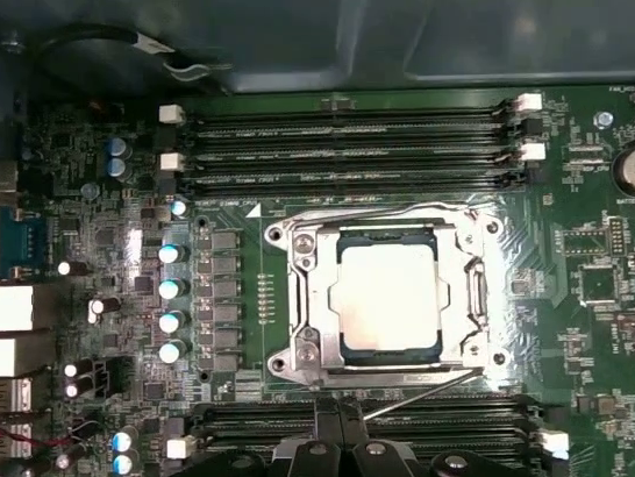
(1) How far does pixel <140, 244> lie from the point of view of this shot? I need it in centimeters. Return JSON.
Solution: {"result_cm": 20.0}
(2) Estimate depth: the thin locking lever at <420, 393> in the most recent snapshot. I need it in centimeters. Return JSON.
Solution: {"result_cm": 19.4}
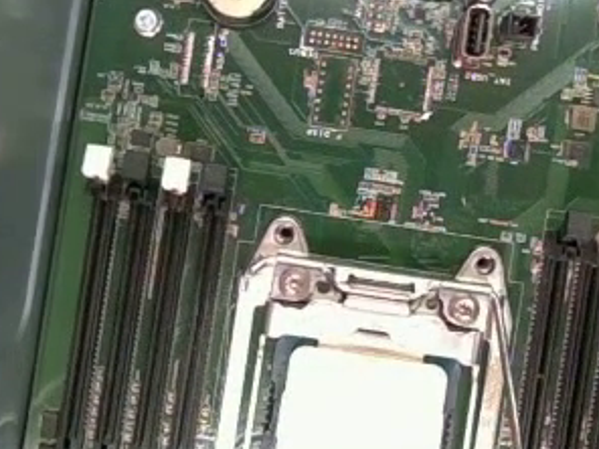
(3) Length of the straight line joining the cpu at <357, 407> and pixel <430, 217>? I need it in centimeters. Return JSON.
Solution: {"result_cm": 5.5}
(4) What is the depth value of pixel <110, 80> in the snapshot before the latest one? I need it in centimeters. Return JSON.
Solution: {"result_cm": 18.3}
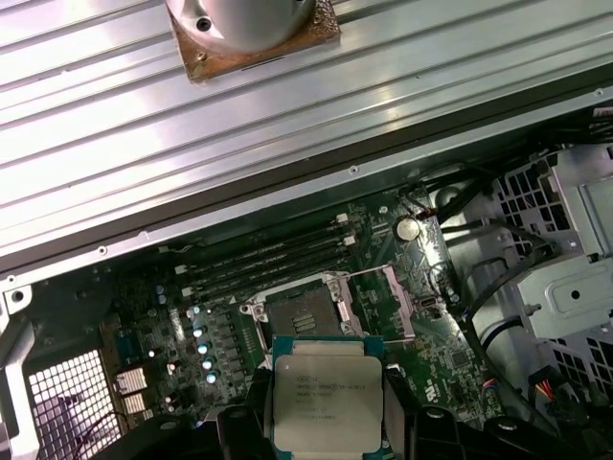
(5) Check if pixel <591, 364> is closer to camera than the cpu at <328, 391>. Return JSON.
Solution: {"result": false}
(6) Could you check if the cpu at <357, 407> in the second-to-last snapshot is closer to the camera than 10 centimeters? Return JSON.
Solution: {"result": false}
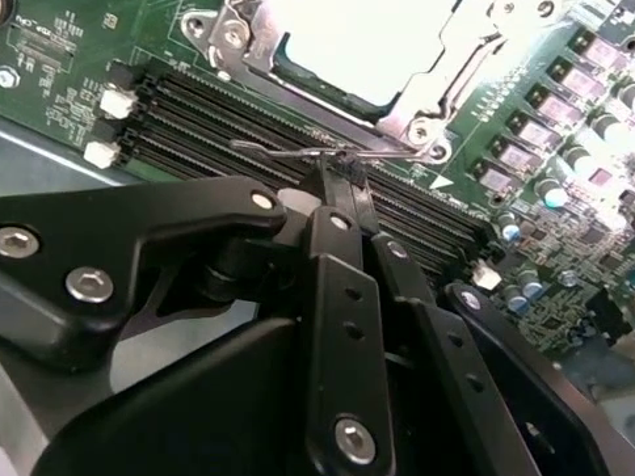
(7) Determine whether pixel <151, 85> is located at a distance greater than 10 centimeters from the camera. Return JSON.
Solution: {"result": true}
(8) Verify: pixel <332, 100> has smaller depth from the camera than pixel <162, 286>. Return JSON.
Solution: {"result": false}
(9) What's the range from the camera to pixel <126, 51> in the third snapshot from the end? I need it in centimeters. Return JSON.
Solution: {"result_cm": 22.1}
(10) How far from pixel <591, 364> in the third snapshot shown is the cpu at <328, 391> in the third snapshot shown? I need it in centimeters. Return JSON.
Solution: {"result_cm": 25.9}
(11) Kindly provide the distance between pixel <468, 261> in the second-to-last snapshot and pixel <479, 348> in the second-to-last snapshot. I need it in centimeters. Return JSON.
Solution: {"result_cm": 7.9}
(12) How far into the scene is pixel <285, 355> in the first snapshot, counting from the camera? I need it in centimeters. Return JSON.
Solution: {"result_cm": 19.5}
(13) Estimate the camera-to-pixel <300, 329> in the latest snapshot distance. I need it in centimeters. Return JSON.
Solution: {"result_cm": 8.5}
